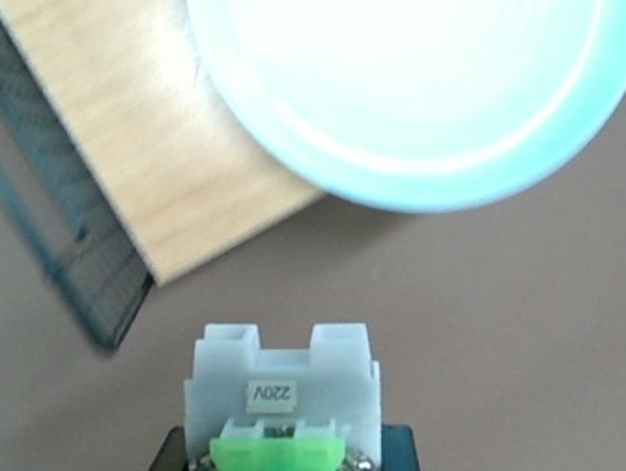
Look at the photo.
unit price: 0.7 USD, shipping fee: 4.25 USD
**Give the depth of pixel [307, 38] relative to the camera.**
29.0 cm

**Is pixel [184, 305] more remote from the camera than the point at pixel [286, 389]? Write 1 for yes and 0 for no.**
1

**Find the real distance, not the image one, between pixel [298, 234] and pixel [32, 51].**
21.9 cm

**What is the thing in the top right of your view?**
A pale blue round dish

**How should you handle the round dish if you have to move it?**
Grip it gently by the rim and keep it level in case there is something in it.

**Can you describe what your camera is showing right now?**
I see a pale blue round dish overhanging a light wooden surface, a dark mesh rack to the left, and a white part labelled 220V with a bright green piece at the bottom.

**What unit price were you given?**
0.7 USD

